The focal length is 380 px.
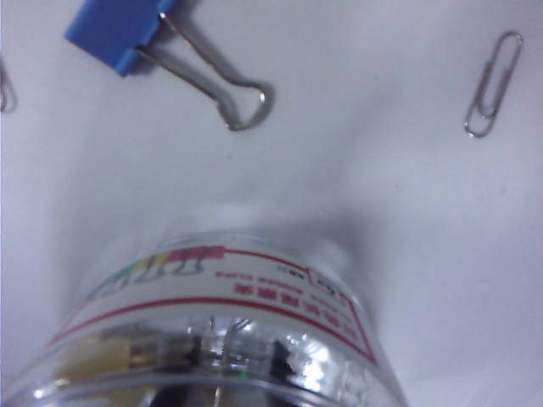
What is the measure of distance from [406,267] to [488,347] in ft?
0.134

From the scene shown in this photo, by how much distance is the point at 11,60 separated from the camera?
99 millimetres

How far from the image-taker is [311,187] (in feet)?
0.363

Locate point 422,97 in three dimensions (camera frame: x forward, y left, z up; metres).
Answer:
(0.105, -0.039, 0.029)

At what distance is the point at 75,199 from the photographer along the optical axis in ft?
0.359

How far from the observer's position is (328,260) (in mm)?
117

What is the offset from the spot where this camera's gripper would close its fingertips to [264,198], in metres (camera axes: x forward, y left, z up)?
(0.015, -0.005, 0.038)

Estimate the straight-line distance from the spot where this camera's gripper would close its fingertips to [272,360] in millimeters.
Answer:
12

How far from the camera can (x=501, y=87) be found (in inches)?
4.12

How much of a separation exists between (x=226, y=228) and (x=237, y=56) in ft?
0.156

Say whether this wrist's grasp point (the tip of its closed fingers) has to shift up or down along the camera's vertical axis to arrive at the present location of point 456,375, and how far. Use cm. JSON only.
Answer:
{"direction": "down", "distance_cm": 2.0}

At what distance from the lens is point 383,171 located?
0.361 feet

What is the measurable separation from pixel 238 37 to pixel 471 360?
0.404ft

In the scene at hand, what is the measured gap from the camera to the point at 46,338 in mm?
121

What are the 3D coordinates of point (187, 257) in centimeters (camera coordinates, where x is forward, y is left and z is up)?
(9.6, 2.2, -1.4)

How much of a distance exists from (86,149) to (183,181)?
27 mm

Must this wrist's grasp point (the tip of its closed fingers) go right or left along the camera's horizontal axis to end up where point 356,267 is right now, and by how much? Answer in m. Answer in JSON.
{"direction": "right", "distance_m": 0.033}

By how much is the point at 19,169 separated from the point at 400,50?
10.8 cm

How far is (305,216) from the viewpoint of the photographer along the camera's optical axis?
113mm

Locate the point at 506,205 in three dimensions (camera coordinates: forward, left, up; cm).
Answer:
(11.4, -6.8, -0.1)

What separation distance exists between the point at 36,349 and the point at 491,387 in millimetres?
150

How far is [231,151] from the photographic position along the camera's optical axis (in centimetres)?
10.7
